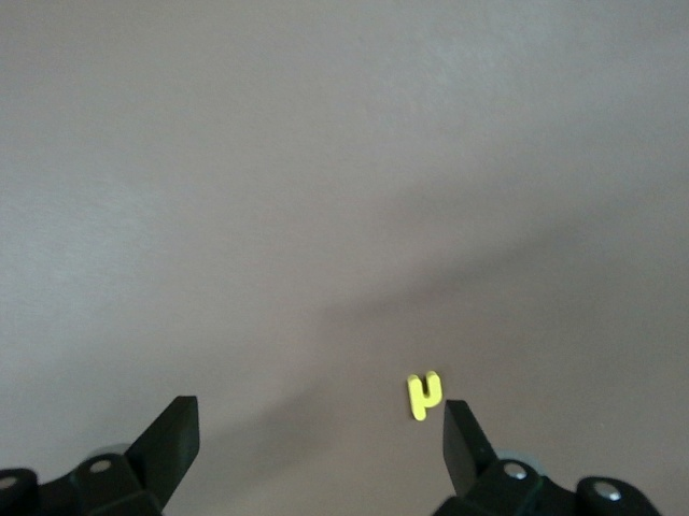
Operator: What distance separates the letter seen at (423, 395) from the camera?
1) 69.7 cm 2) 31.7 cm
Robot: 2
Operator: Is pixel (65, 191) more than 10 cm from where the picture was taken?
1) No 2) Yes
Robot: 2
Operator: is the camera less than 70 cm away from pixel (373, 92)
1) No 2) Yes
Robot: 2
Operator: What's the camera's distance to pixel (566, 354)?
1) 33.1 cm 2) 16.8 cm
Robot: 1
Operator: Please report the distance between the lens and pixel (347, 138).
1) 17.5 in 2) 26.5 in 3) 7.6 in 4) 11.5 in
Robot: 4
